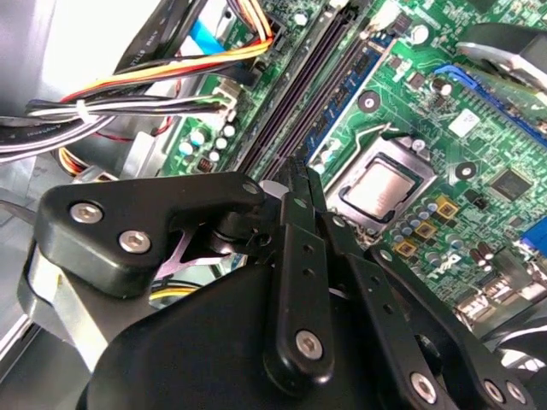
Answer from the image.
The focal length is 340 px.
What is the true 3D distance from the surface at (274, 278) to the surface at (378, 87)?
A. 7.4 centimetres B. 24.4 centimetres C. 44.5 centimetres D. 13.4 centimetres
D. 13.4 centimetres
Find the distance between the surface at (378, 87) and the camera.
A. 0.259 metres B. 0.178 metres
B. 0.178 metres
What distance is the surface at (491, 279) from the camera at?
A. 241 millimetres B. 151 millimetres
A. 241 millimetres
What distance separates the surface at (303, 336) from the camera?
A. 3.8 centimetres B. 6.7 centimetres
B. 6.7 centimetres
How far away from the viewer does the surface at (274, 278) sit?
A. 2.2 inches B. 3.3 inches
B. 3.3 inches
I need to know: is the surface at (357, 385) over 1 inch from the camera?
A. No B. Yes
B. Yes
